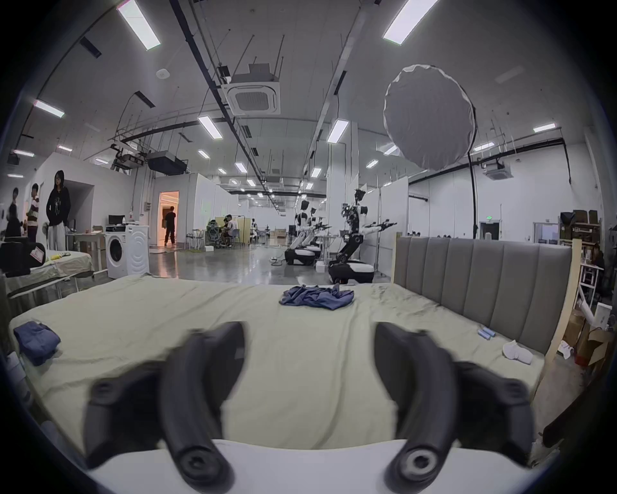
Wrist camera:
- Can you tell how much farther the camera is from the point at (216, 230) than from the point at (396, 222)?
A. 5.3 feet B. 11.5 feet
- B. 11.5 feet
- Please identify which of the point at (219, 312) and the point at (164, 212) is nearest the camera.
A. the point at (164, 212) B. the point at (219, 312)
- B. the point at (219, 312)
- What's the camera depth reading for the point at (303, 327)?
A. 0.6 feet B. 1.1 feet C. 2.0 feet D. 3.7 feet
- C. 2.0 feet
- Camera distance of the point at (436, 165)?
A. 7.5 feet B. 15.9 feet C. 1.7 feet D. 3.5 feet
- D. 3.5 feet
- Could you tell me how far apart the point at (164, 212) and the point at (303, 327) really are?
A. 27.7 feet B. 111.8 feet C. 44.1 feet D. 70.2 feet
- A. 27.7 feet
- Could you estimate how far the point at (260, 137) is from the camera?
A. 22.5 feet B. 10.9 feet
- A. 22.5 feet
